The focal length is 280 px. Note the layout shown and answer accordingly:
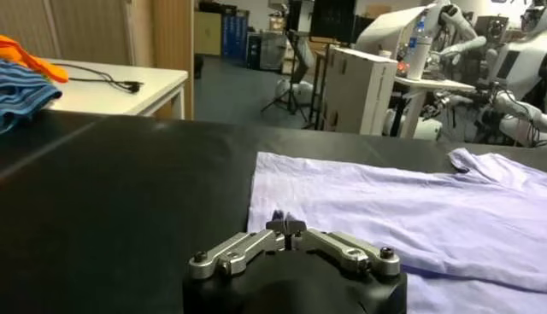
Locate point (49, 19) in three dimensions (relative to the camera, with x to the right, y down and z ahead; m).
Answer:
(-1.297, -0.800, 1.603)

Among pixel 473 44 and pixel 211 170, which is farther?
pixel 473 44

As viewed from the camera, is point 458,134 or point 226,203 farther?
point 458,134

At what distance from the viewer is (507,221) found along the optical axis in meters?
0.344

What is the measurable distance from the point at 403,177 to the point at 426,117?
208.3 cm

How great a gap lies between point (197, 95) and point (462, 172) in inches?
148.63

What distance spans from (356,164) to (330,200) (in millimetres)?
119

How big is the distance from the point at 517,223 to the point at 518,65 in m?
1.874

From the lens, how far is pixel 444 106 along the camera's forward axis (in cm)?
204.6

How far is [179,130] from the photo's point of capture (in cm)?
51.1

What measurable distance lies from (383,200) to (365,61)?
1074 mm

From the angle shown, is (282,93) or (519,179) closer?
(519,179)

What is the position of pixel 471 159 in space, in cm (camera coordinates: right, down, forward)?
(35.5, 0.2, 50.0)

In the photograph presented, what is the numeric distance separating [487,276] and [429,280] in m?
0.059

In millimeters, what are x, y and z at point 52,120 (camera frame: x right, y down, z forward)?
(-400, -67, 502)

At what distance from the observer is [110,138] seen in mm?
455

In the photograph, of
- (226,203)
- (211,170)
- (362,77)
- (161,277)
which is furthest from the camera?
(362,77)

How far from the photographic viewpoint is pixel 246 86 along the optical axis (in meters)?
4.611

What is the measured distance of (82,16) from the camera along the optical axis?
5.172 ft

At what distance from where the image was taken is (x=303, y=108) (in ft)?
12.155

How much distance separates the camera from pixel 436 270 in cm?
25.7

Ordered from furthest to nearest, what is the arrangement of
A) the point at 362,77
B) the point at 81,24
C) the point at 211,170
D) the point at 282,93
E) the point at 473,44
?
the point at 282,93 > the point at 473,44 > the point at 81,24 > the point at 362,77 > the point at 211,170

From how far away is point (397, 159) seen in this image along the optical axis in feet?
1.603
